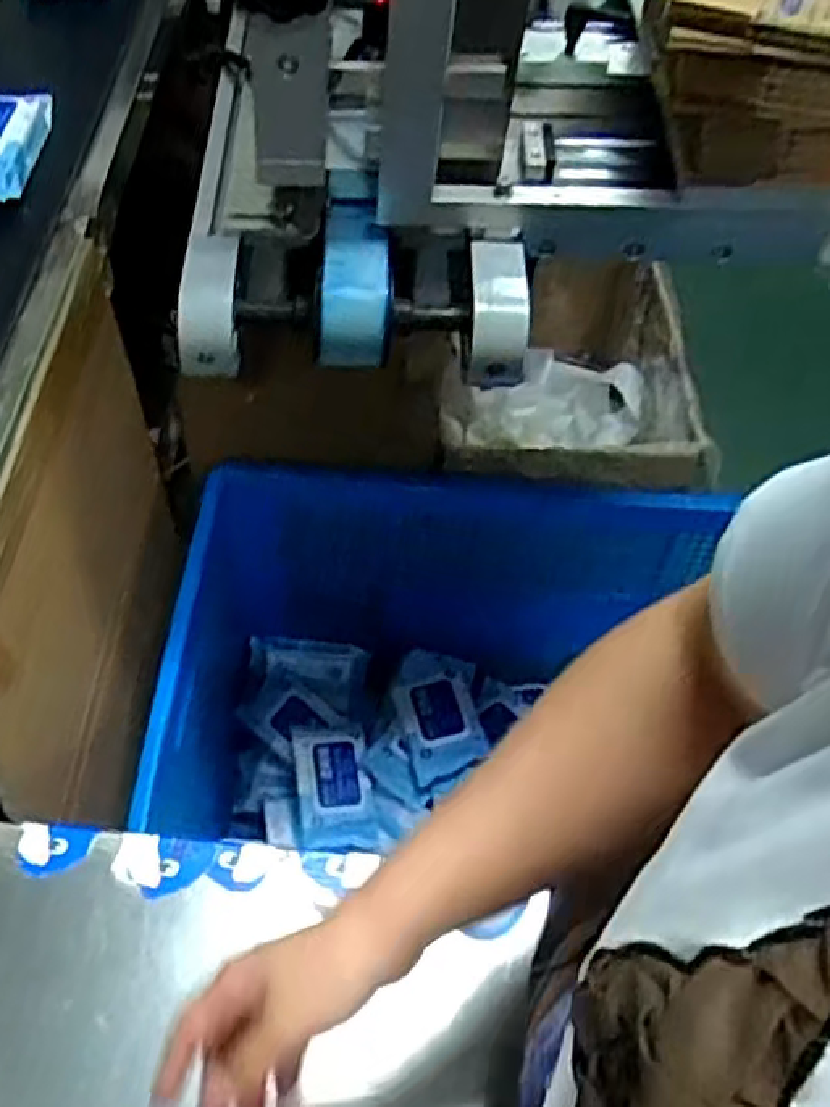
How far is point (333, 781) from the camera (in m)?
1.375
